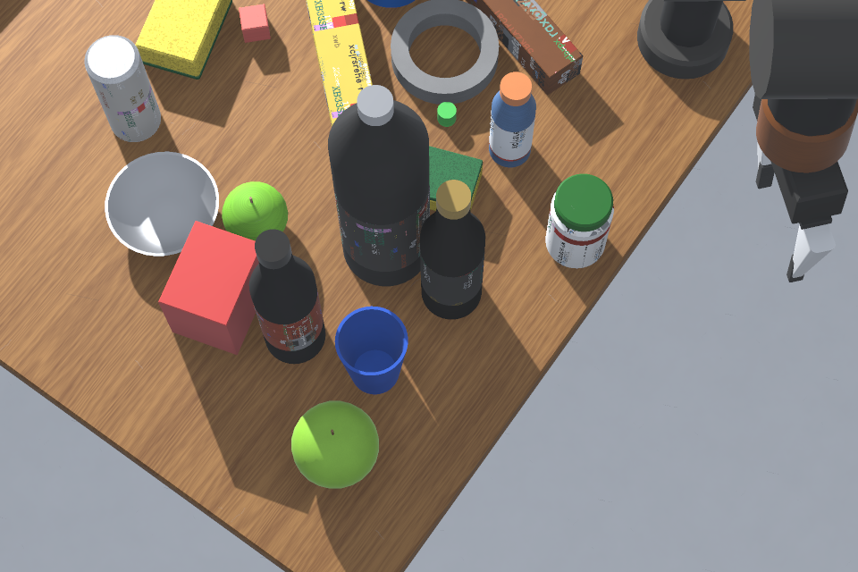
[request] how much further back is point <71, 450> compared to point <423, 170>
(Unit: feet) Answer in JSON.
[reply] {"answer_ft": 3.6}
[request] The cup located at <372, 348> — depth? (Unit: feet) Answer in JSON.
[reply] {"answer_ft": 5.0}
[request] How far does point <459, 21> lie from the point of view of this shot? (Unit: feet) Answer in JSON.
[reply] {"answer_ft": 5.4}
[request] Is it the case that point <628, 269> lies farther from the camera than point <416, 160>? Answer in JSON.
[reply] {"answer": true}
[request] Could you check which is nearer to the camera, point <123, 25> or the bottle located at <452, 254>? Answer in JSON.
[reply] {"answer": "bottle located at <452, 254>"}
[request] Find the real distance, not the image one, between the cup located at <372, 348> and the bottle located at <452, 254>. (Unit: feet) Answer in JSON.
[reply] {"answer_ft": 0.6}
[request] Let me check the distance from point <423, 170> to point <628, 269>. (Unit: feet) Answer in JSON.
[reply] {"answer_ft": 4.1}
